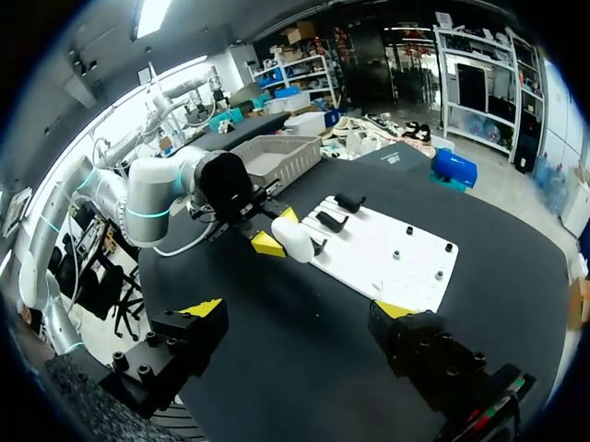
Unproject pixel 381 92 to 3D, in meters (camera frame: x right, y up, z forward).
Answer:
(1.924, 3.256, 3.396)

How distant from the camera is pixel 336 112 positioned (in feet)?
9.787

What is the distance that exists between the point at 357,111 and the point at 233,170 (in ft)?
13.178

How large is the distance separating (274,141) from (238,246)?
0.474m

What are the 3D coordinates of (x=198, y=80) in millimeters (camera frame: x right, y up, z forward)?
(-709, 1069, 926)

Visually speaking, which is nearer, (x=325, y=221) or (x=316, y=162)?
(x=325, y=221)

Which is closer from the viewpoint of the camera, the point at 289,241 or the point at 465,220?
the point at 289,241

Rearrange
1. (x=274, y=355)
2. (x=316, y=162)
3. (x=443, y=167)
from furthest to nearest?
(x=443, y=167) > (x=316, y=162) > (x=274, y=355)

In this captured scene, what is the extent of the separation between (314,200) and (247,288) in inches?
9.95

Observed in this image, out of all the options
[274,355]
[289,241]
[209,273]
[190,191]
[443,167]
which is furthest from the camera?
[443,167]

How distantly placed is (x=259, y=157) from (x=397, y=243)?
0.650 metres

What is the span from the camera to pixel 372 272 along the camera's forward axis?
281 millimetres

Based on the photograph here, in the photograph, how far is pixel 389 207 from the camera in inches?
14.76

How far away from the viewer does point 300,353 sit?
9.20 inches

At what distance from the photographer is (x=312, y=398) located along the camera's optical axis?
18.3cm

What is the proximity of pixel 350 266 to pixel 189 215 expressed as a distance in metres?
0.559

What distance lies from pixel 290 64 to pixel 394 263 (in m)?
4.250

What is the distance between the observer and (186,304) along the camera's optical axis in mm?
339

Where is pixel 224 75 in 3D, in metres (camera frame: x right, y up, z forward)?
(-1.805, 3.778, 3.335)

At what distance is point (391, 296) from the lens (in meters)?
0.246

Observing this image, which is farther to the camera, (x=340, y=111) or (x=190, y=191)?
(x=340, y=111)

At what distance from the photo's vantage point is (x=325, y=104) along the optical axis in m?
3.021

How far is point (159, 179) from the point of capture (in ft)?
0.914
